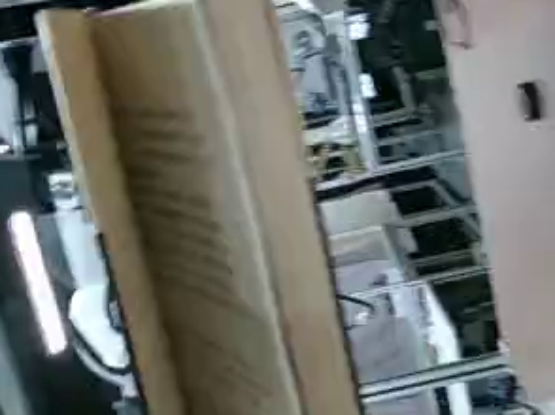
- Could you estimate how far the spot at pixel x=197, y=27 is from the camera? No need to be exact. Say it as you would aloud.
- twenty-two centimetres
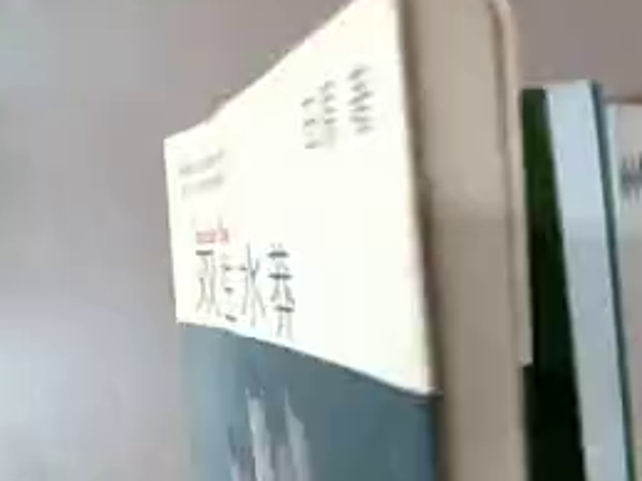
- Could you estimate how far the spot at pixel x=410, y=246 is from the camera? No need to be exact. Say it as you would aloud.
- twelve centimetres
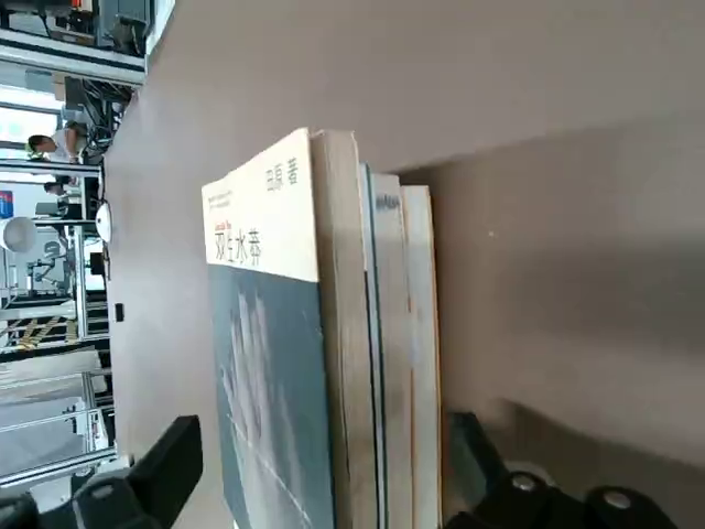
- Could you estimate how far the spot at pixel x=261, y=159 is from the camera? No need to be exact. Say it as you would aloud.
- seventeen centimetres
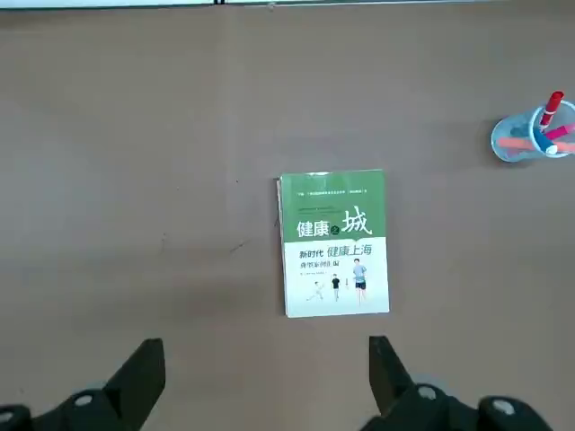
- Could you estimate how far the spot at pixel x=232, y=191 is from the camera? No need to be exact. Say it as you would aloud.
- sixty-one centimetres
